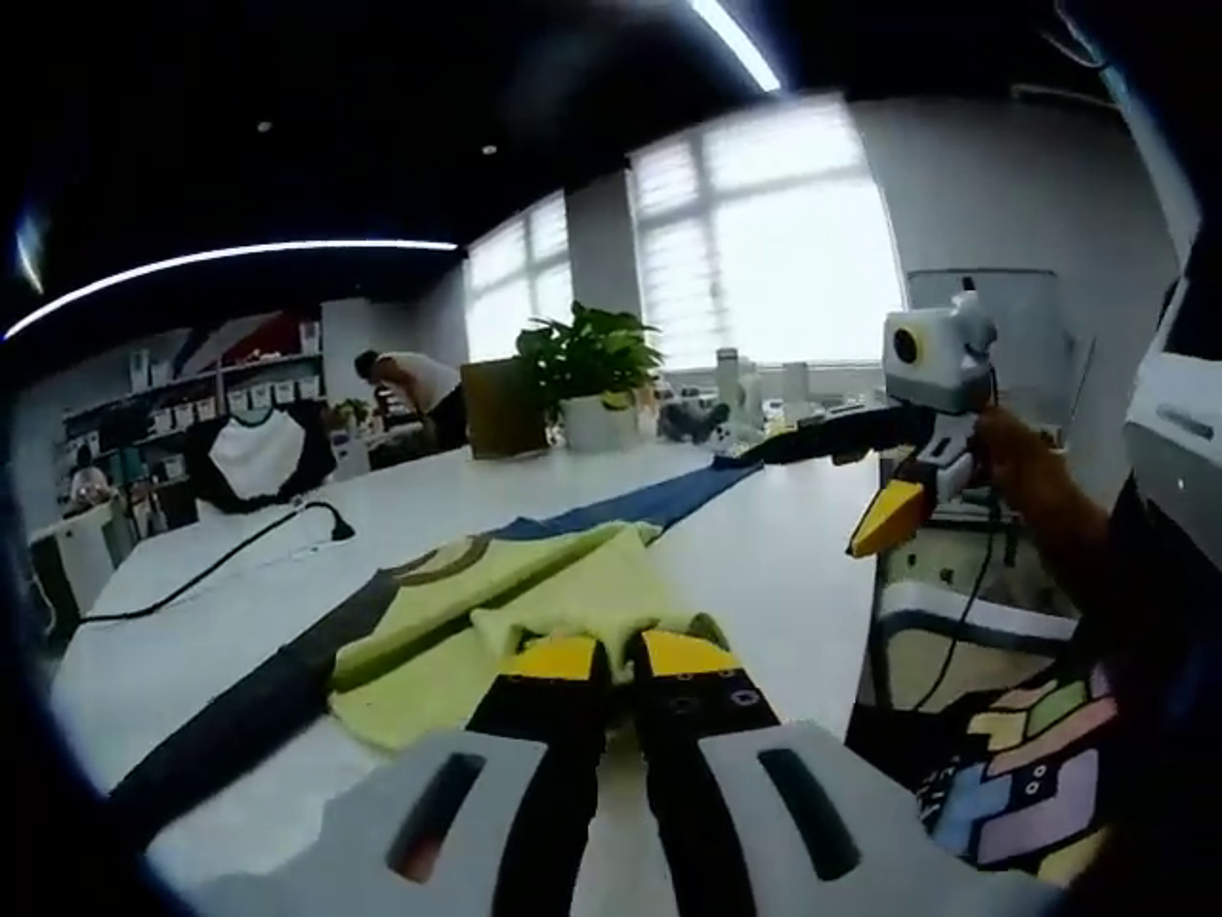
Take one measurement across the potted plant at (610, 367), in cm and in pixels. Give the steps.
Physical span ≈ 30.3 cm
Edges: (541, 400), (652, 348)
Span in the image = sqrt((652 - 541)^2 + (400 - 348)^2) = 123 px
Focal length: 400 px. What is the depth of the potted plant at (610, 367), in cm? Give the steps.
Depth = focal length * physical span / span in the image = 400 * 30.3 / 123 = 98.5 cm
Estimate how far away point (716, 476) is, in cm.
60.3
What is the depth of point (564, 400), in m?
0.976
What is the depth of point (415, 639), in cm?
22.9
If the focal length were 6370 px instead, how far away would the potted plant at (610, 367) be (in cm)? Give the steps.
Depth = focal length * physical span / span in the image = 6370 * 30.3 / 123 = 1569.2 cm
